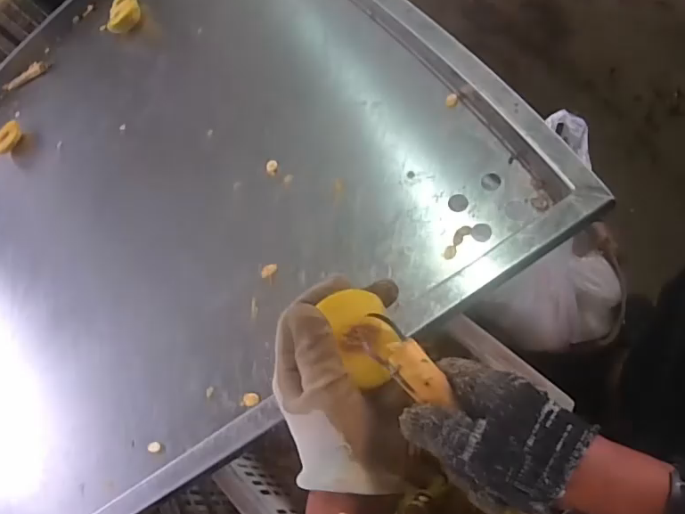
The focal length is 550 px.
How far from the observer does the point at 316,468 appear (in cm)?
30.9

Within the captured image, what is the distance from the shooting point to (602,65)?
36.29 inches

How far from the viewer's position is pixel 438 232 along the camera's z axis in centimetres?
50.7

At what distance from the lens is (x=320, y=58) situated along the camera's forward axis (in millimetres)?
647

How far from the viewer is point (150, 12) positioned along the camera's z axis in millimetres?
875

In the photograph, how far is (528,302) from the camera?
59.5cm

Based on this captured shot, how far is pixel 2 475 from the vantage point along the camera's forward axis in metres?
0.603

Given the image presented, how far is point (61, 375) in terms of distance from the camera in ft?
2.046

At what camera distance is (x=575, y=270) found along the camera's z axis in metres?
0.594
